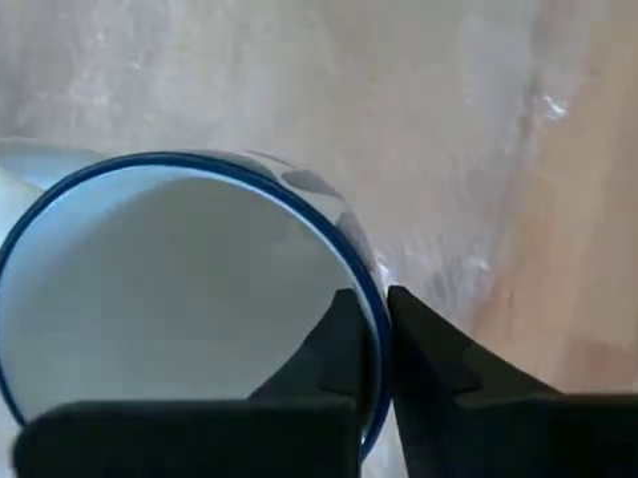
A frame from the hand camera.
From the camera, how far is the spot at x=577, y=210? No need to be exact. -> Approx. 0.25 m.
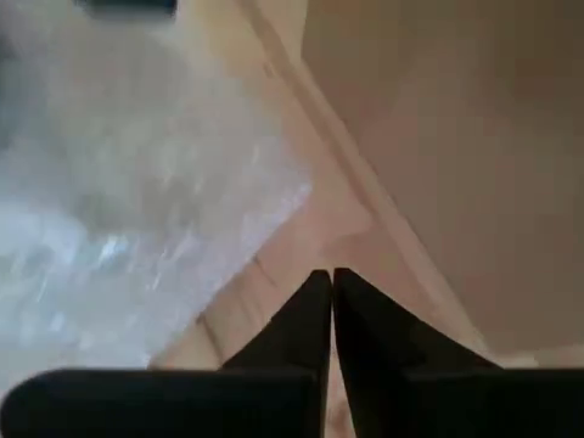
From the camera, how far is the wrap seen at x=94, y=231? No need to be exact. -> Approx. 0.23 m.
